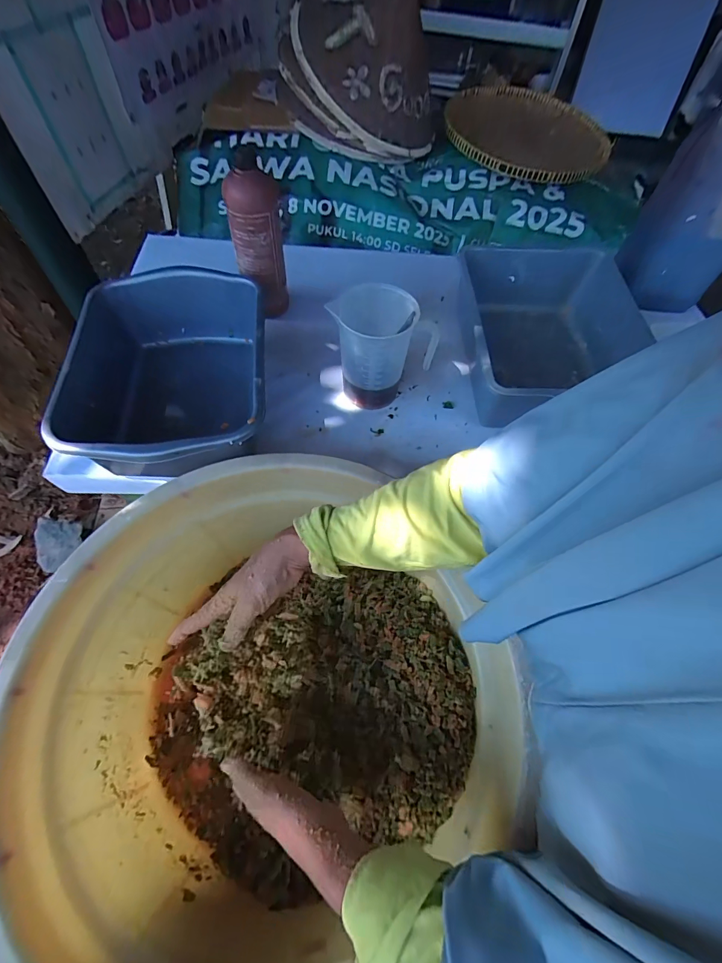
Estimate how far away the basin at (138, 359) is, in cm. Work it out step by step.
Edges: (45, 411), (264, 409)
True size: about 33.0 cm
Size in the image = sqrt((264 - 45)^2 + (411 - 409)^2) = 219 px
Focal length: about 390 px
Distance = focal length * true size / size in the image = 390 * 33.0 / 219 = 58.8 cm
